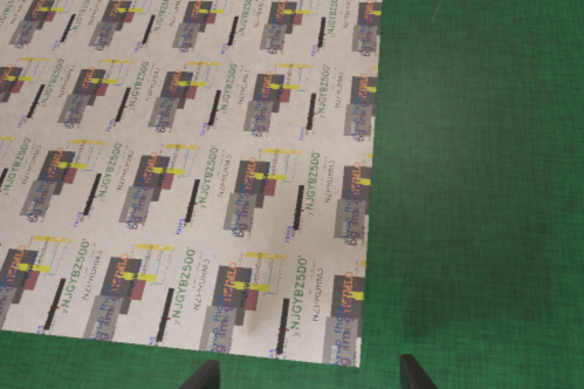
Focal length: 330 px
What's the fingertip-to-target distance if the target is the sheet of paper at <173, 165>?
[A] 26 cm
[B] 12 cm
B
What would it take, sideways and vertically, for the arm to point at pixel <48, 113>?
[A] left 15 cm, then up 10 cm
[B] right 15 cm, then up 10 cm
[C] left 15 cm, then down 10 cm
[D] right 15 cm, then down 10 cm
A
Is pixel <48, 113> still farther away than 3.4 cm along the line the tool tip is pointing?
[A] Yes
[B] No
A
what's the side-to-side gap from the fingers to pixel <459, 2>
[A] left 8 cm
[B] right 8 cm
B
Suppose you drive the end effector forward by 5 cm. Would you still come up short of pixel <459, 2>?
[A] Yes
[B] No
A
